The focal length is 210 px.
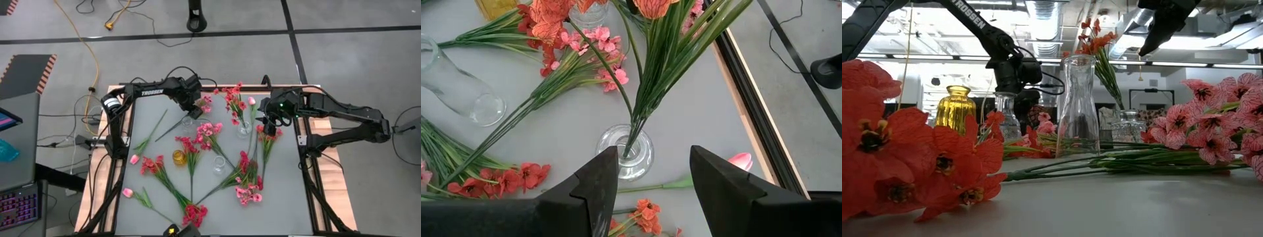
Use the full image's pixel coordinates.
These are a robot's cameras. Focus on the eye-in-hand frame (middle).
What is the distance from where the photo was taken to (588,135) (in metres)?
0.336

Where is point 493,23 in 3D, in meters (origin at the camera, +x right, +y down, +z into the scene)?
(-0.244, -0.167, 0.365)

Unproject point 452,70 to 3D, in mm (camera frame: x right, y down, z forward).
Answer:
(-196, -53, 227)

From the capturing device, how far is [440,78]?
0.217 meters

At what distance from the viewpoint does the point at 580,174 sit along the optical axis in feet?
0.241

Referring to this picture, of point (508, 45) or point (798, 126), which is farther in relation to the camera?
point (798, 126)

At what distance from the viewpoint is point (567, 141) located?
0.328 meters

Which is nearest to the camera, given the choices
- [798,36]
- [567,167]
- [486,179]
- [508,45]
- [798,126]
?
[486,179]

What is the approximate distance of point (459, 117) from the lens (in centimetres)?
31.5

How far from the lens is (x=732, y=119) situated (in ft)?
1.258

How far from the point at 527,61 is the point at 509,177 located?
20.3 centimetres

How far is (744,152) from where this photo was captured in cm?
36.5

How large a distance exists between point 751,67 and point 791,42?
51.7cm

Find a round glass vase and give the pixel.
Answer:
[625,150]

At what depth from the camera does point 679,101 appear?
0.381 meters

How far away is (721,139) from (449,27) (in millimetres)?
508

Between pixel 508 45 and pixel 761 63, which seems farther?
pixel 761 63

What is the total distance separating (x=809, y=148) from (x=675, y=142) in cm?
157.8
